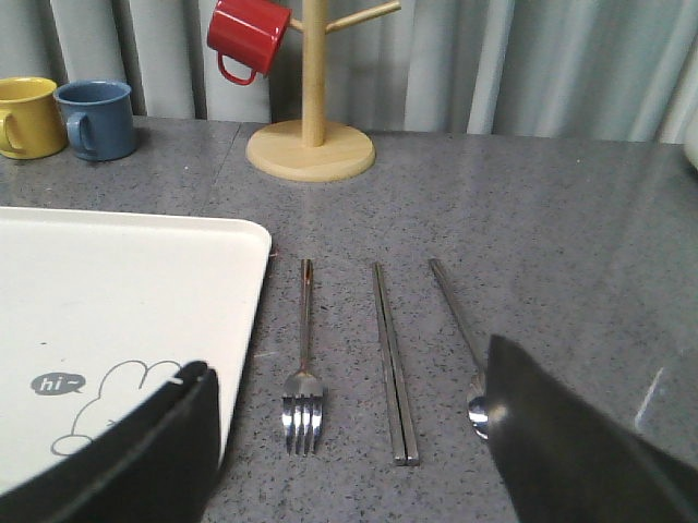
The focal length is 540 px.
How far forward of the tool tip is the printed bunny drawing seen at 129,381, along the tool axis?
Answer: 18.9cm more.
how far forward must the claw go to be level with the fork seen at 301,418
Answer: About 16.8cm along the axis.
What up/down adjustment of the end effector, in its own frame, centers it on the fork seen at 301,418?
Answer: It's 13.7cm down in the gripper's frame.
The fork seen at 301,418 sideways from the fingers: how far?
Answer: Roughly 3.1cm left for the fork seen at 301,418.
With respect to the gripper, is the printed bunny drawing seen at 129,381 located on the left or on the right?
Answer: From what I can see, left.
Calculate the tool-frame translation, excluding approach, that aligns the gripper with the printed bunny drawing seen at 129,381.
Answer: It's 14.0cm left and 12.6cm down.
